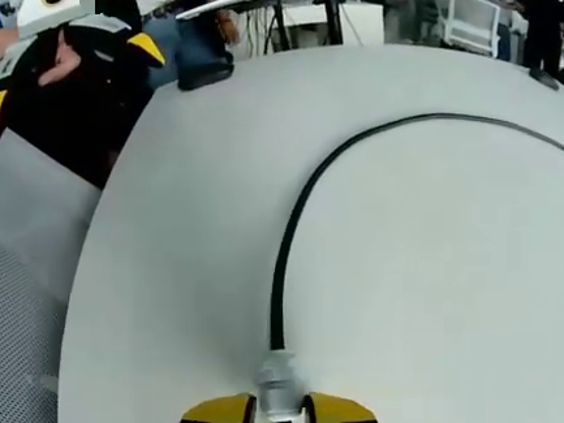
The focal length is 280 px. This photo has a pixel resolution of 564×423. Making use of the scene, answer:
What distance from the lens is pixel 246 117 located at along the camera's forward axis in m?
0.30

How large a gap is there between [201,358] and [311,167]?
0.16 m

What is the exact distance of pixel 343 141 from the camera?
242 millimetres

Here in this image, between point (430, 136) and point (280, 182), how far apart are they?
0.520 feet

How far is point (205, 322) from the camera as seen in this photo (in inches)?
5.63

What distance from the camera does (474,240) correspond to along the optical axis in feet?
0.50

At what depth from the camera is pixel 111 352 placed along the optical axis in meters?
0.13

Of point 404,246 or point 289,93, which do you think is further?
point 289,93

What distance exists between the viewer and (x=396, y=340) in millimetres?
121

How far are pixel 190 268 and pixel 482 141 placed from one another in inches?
11.88

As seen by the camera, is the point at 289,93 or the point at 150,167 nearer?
the point at 150,167

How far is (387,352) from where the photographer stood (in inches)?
4.62

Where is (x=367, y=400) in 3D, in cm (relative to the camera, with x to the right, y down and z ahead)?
(4.2, 8.6, 10.3)

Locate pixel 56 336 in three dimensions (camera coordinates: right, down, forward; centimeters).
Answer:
(-22.5, 11.2, 18.4)

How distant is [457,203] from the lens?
17.7 cm

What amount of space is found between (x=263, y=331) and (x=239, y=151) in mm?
172

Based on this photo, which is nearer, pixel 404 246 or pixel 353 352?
pixel 353 352

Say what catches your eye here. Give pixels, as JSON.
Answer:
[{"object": "cable gland", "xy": [279, 388]}]
